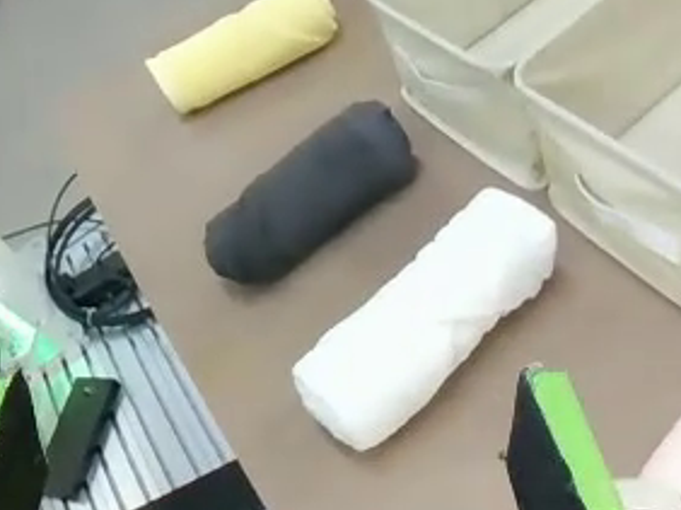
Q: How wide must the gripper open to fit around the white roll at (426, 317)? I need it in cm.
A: 7.8 centimeters.
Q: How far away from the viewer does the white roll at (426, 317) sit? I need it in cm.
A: 60.8 centimeters.
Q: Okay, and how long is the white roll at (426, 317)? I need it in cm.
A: 22.0 centimeters.
